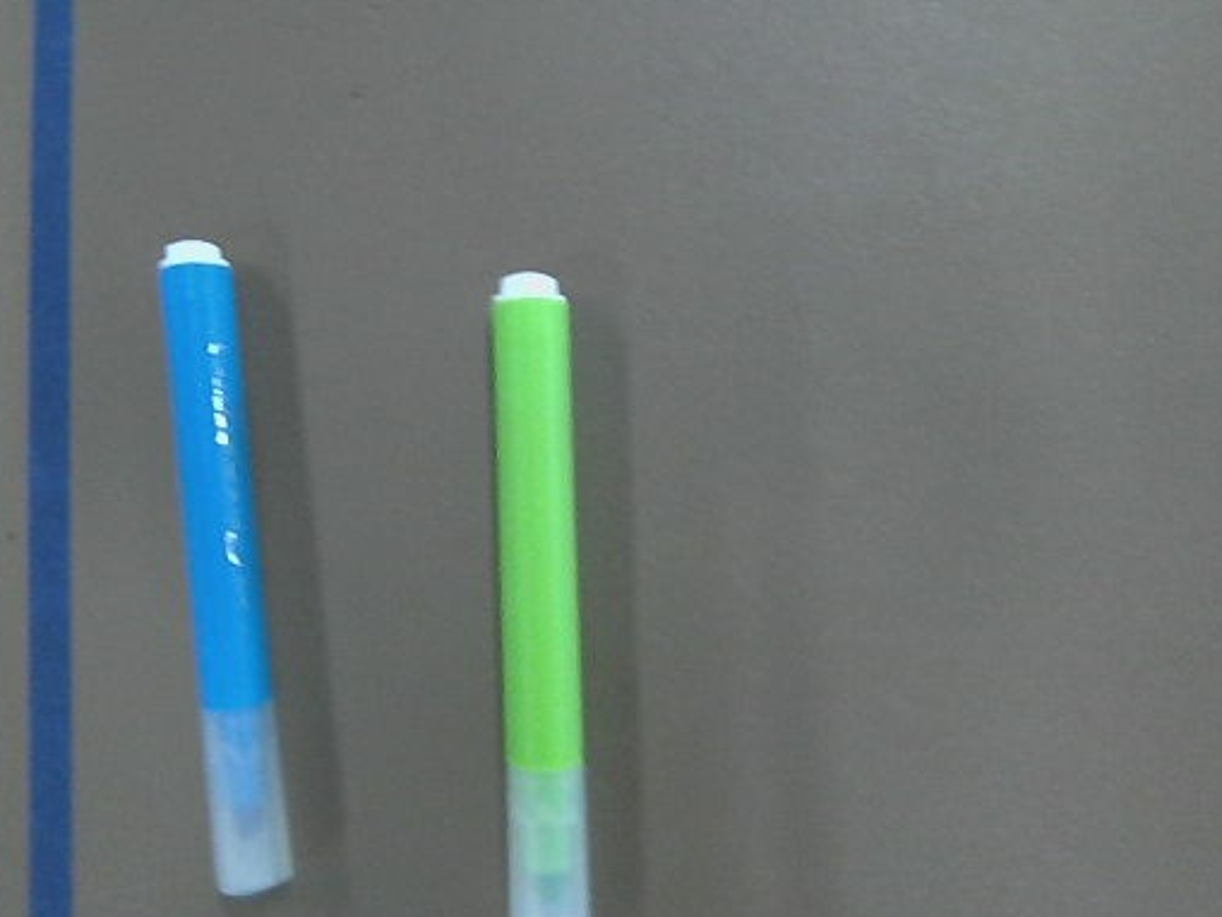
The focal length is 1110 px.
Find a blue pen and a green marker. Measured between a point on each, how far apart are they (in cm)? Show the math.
Blue pen: at (224, 558), depth: about 22.9 cm
Green marker: at (536, 584), depth: about 21.9 cm
Offset across the image: about 6.4 cm
Depth offset = 22.9 - 21.9 = 1.0 cm
Distance = sqrt(offset across the image^2 + depth offset^2) = sqrt(6.4^2 + 1.0^2) = 6.5 cm
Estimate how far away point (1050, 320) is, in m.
0.225
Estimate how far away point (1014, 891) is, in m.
0.213
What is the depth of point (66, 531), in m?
0.248
